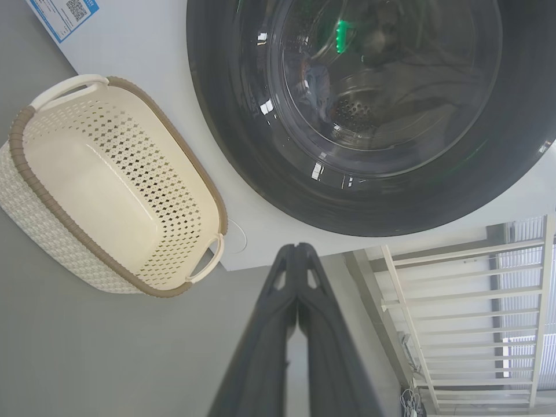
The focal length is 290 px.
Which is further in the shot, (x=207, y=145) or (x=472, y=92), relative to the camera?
(x=207, y=145)

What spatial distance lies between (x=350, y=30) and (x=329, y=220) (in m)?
0.26

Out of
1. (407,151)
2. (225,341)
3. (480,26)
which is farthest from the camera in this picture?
(225,341)

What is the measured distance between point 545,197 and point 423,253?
4.197 feet

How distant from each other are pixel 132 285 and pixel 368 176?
345 mm

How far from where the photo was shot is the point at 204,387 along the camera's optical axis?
0.55 m

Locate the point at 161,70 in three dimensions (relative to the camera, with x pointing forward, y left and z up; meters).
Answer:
(0.409, 0.166, 0.199)

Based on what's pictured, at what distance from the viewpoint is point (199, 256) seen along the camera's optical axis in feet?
1.51

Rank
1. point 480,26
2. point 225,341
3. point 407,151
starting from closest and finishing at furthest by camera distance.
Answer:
point 480,26, point 407,151, point 225,341

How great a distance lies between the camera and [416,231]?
405mm

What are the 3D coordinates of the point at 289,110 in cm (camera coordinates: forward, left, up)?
(41.0, -1.7, 14.4)

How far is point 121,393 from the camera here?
41.9cm

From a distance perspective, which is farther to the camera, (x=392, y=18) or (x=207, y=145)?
(x=207, y=145)

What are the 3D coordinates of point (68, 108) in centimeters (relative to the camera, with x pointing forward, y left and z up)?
(36.1, 26.1, 12.5)

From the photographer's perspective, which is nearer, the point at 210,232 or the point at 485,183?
the point at 485,183

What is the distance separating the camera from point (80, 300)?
1.329ft

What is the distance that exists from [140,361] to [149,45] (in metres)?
0.47

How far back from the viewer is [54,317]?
375 mm

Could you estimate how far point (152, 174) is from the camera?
504 millimetres

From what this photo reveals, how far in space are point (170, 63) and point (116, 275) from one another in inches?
11.42

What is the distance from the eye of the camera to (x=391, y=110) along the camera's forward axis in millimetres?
370

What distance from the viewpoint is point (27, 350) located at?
1.122 feet

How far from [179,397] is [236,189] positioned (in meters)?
0.37
